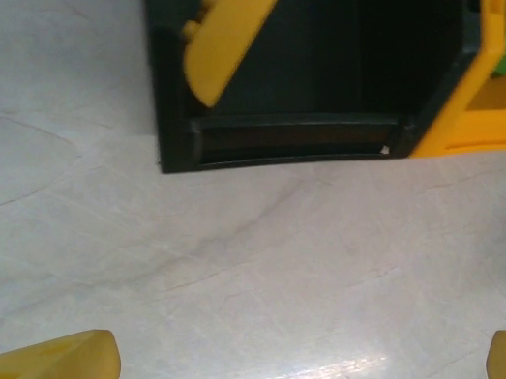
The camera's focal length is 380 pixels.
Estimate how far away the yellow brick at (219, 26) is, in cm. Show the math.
True size ≈ 2.3 cm
Endpoints: (200, 15), (251, 46)
Apparent size = √((251 - 200)² + (46 - 15)²) = 60 px
Distance from the camera = focal length × true size / apparent size = 380 × 2.3 / 60 = 14.6 cm
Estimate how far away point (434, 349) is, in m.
0.250
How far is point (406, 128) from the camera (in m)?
0.172
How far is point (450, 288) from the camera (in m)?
0.251
